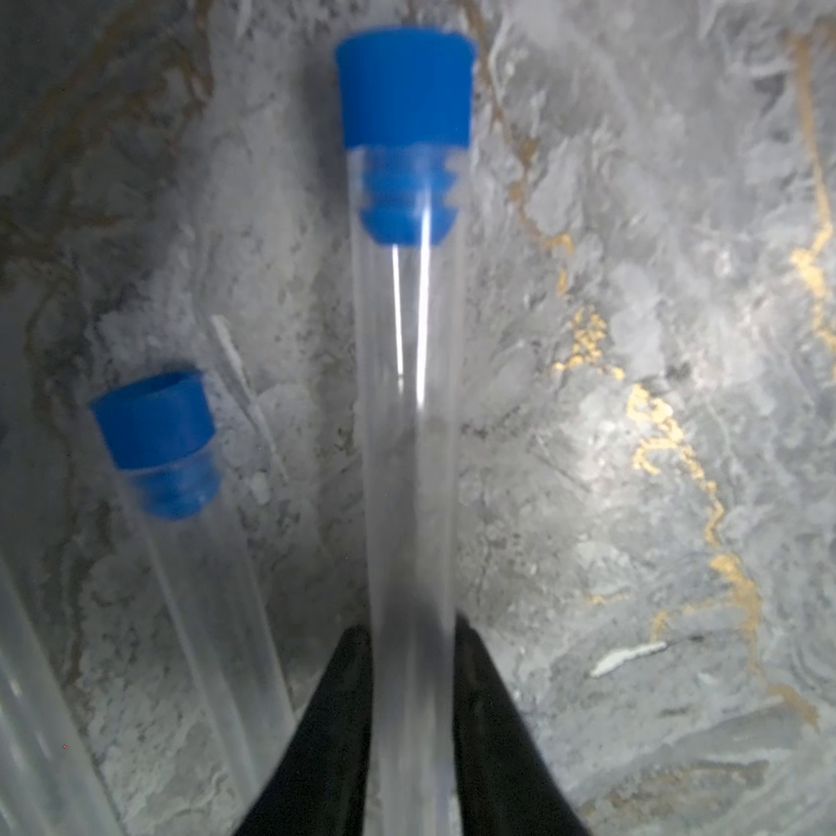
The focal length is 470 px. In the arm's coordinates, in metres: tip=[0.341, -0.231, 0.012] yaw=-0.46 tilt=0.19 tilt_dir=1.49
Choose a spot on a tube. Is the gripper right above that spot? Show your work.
Tube: at (221, 619)
Spot straight below the gripper: (415, 659)
Gap right in the picture ≈ -0.040 m
Gap up in the picture ≈ 0.006 m
Picture right, in the arm's axes = (cos(yaw), sin(yaw)) = (cos(-0.46), sin(-0.46)) = (0.896, -0.444)
Picture up, in the arm's axes = (-sin(yaw), cos(yaw)) = (0.444, 0.896)
Move = gap right × picture right + gap up × picture up = -0.040 × (0.896, -0.444) + 0.006 × (0.444, 0.896) = (-0.033, 0.023) m
Goal = tip + move = (0.341, -0.231) + (-0.033, 0.023) = (0.308, -0.208) m
Distance to move = √((-0.033)² + 0.023²) = 0.040 m
Lined up (within 0.02 m)? 0.040 ≥ 0.02, so no
